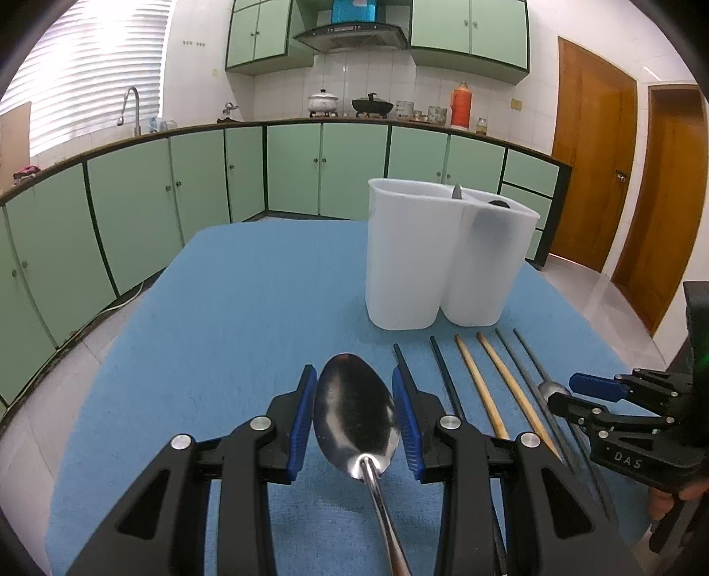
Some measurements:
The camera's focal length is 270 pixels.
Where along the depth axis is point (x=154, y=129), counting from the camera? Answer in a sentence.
In camera coordinates, point (x=154, y=129) has a depth of 117.0 centimetres.
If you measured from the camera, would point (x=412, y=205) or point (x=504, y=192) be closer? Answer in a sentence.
Of point (x=412, y=205) and point (x=504, y=192), the camera is closer to point (x=412, y=205).
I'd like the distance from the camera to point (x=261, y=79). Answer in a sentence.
Point (x=261, y=79) lies at roughly 183.8 centimetres from the camera.
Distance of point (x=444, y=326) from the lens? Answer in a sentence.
In this image, the depth of point (x=444, y=326) is roughly 24.9 centimetres.
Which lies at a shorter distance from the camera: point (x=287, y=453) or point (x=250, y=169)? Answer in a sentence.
Between point (x=250, y=169) and point (x=287, y=453), the nearer to the camera turns out to be point (x=287, y=453).
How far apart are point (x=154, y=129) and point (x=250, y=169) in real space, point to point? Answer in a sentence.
The actual distance between point (x=154, y=129) and point (x=250, y=169) is close to 81.8 centimetres.
